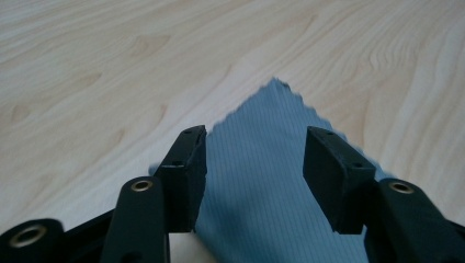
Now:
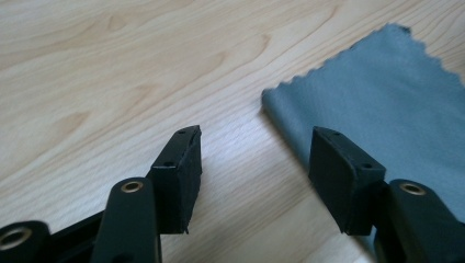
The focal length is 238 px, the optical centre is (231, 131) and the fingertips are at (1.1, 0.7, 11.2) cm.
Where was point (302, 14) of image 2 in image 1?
[197, 79]
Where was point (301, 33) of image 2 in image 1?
[196, 98]
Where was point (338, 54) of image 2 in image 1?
[227, 115]
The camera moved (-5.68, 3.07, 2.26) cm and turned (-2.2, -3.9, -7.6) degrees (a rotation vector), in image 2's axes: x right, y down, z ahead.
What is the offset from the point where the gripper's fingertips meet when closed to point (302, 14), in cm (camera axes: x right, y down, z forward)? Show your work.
Same point in image 1: (197, 79)
Lens distortion: small
With the camera's turn undone = (197, 79) rotated by (2.2, 3.9, 7.6) degrees = (221, 67)
Shift in x = 221 − 302 = -81 px
Pixels from centre = 221 − 231 = -10 px
Depth = (focal length × move right − pixels from centre × move ahead) ÷ shift = (238 × (-5.68) − (-10) × 2.26) ÷ (-81) = (-1351.84 − (-22.6)) ÷ (-81) = -1329.24 ÷ (-81) = 16.4 cm
Right of the camera = (x − centre x) × depth ÷ focal length = (302 − 231) × 16.4 ÷ 238 = 4.9 cm
Down from the camera = (y − centre y) × depth ÷ focal length = (14 − 131) × 16.4 ÷ 238 = -8.1 cm
From the fingertips = (right, down, depth) − fingertips = (4.9, -8.1, 16.4) − (1.1, 0.7, 11.2) = (3.8, -8.8, 5.2) cm
Is that point where the fingertips would close? no
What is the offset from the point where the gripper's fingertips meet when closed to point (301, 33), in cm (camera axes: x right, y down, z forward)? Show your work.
Same point in image 1: (196, 98)
Lens distortion: small
With the camera's turn undone = (196, 98) rotated by (2.2, 3.9, 7.6) degrees = (217, 86)
Shift in x = 217 − 301 = -84 px
Pixels from centre = 217 − 231 = -14 px
Depth = (focal length × move right − pixels from centre × move ahead) ÷ shift = (238 × (-5.68) − (-14) × 2.26) ÷ (-84) = (-1351.84 − (-31.64)) ÷ (-84) = -1320.2 ÷ (-84) = 15.7 cm
Right of the camera = (x − centre x) × depth ÷ focal length = (301 − 231) × 15.7 ÷ 238 = 4.6 cm
Down from the camera = (y − centre y) × depth ÷ focal length = (33 − 131) × 15.7 ÷ 238 = -6.5 cm
From the fingertips = (right, down, depth) − fingertips = (4.6, -6.5, 15.7) − (1.1, 0.7, 11.2) = (3.5, -7.2, 4.5) cm
Is that point where the fingertips would close? no
